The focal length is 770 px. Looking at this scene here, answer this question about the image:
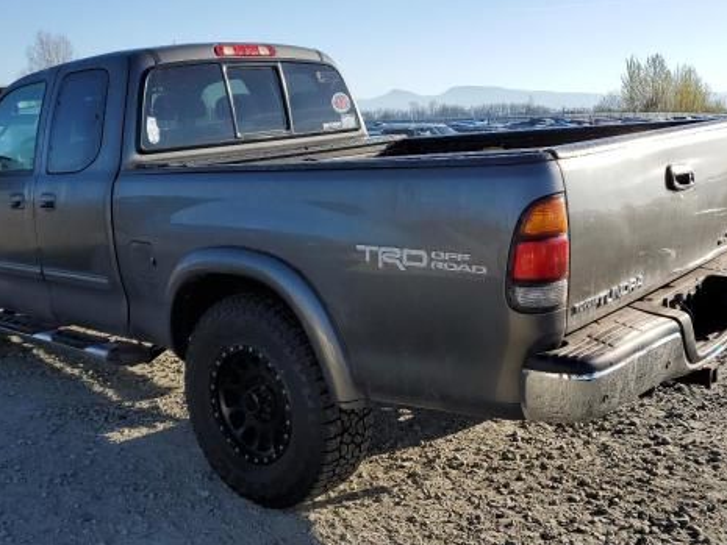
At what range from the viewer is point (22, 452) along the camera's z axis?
4017 millimetres

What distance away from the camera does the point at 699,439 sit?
4.00 m

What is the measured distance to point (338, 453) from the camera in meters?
3.18

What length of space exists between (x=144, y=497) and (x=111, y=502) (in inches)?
5.8

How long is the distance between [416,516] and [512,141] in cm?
230

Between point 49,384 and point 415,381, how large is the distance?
321 centimetres

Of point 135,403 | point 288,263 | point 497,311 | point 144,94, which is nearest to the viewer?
point 497,311

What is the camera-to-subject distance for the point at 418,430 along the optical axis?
165 inches

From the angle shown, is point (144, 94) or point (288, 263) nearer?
point (288, 263)

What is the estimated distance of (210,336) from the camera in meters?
3.42

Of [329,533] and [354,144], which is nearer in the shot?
[329,533]

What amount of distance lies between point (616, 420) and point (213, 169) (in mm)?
2570

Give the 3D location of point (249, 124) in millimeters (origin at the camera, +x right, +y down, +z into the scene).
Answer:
(-661, -859, 4416)

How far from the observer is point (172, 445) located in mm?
4065

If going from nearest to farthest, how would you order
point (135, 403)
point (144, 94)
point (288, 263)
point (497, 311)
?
1. point (497, 311)
2. point (288, 263)
3. point (144, 94)
4. point (135, 403)

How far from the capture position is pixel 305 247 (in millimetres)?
3000

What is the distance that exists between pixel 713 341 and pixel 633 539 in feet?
2.98

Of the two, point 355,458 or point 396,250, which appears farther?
point 355,458

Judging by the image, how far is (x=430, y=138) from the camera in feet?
16.1

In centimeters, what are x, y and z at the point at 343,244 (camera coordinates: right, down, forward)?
(-8, -11, 288)

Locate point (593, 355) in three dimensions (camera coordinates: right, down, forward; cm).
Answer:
(76, 27, 260)

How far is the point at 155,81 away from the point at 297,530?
2.38 metres

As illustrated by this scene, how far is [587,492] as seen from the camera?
3528mm
